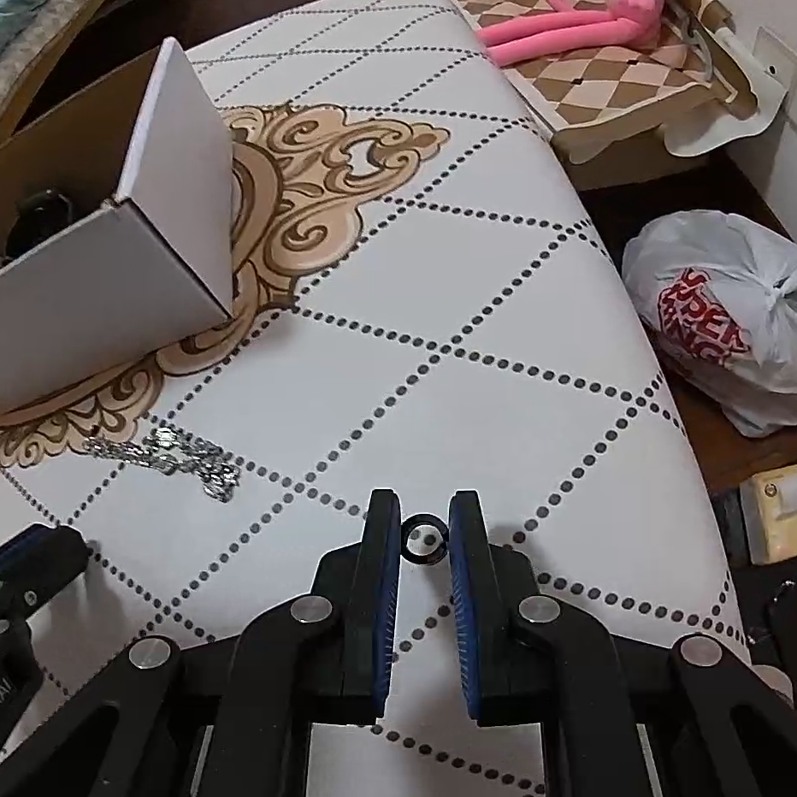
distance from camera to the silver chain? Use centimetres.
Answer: It's about 17.2 centimeters away.
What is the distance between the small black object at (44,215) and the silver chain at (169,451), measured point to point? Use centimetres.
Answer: roughly 17.1 centimeters
